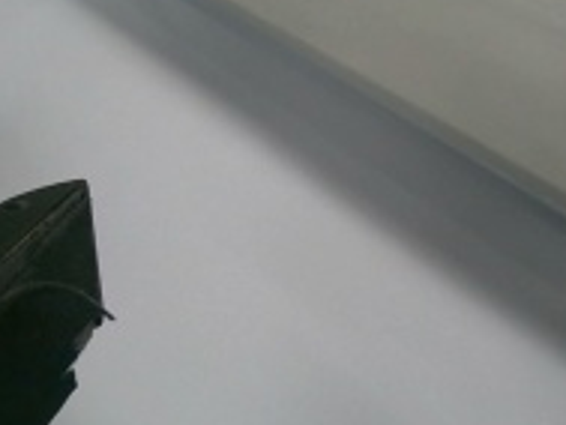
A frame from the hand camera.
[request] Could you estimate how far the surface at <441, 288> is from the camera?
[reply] 22.1 centimeters
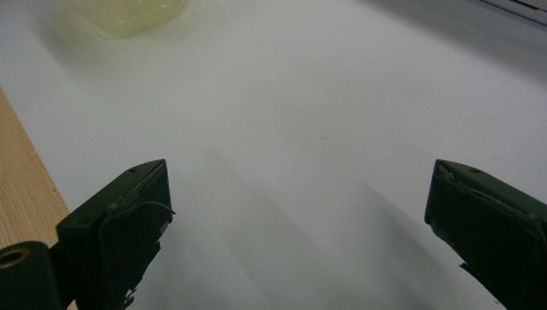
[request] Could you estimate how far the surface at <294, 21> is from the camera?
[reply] 18.0 centimeters
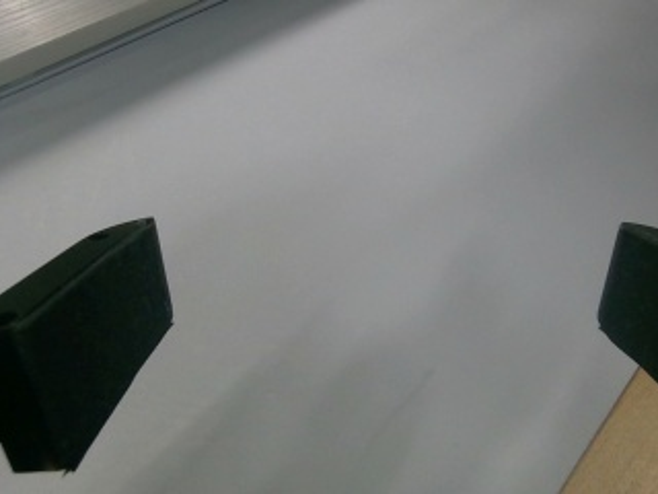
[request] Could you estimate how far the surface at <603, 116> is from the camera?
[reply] 19.4 centimeters
